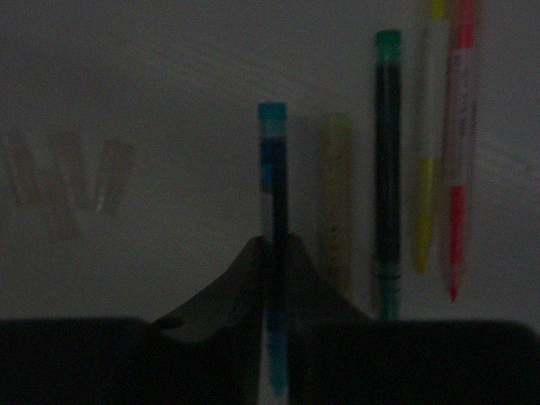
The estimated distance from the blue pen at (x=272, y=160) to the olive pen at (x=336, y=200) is 3.7cm.
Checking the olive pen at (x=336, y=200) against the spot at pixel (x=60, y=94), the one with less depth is the olive pen at (x=336, y=200).
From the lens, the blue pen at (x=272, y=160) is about 12.9cm away.
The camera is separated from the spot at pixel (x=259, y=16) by 15.4cm.
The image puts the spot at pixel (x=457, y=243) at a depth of 14.7cm.
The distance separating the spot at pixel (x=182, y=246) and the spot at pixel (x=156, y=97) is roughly 6.3cm.
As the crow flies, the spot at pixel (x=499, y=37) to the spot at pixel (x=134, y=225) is 16.1cm.
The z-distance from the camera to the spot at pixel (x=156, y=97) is 16.7cm.
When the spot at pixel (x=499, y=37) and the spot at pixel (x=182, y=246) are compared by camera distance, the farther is the spot at pixel (x=182, y=246).
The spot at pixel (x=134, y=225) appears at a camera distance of 17.8cm.
